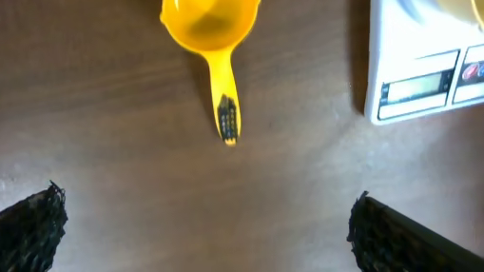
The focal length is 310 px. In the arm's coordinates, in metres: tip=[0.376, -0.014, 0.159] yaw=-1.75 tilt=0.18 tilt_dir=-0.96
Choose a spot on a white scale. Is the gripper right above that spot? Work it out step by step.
White scale: at (443, 67)
Going straight down, the gripper lands at: (185, 76)
Gap right in the image ≈ 0.219 m
Gap up in the image ≈ 0.009 m
Image right, in the arm's axes = (cos(yaw), sin(yaw)) = (cos(-1.75), sin(-1.75)) = (-0.178, -0.984)
Image up, in the arm's axes = (-sin(yaw), cos(yaw)) = (0.984, -0.178)
Move = gap right × image right + gap up × image up = 0.219 × (-0.178, -0.984) + 0.009 × (0.984, -0.178) = (-0.030, -0.217) m
New position = tip + move = (0.376, -0.014) + (-0.030, -0.217) = (0.346, -0.231) m
Distance to move = √((-0.030)² + (-0.217)²) = 0.219 m
Lined up (within 0.02 m)? 0.219 ≥ 0.02, so no
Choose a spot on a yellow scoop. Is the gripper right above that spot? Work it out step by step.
Yellow scoop: at (210, 2)
Going straight down, the gripper lands at: (185, 76)
Gap right in the image ≈ 0.020 m
Gap up in the image ≈ 0.058 m
Image right, in the arm's axes = (cos(yaw), sin(yaw)) = (cos(-1.75), sin(-1.75)) = (-0.178, -0.984)
Image up, in the arm's axes = (-sin(yaw), cos(yaw)) = (0.984, -0.178)
Move = gap right × image right + gap up × image up = 0.020 × (-0.178, -0.984) + 0.058 × (0.984, -0.178) = (0.054, -0.030) m
New position = tip + move = (0.376, -0.014) + (0.054, -0.030) = (0.430, -0.044) m
Distance to move = √(0.054² + (-0.030)²) = 0.062 m
Lined up (within 0.02 m)? 0.062 ≥ 0.02, so no
